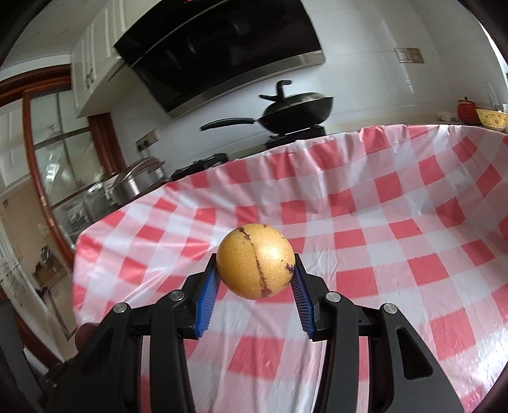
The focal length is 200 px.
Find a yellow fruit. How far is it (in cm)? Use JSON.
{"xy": [254, 255], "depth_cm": 9.7}
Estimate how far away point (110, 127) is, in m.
1.252
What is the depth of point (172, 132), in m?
1.123
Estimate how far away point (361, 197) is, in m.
0.368
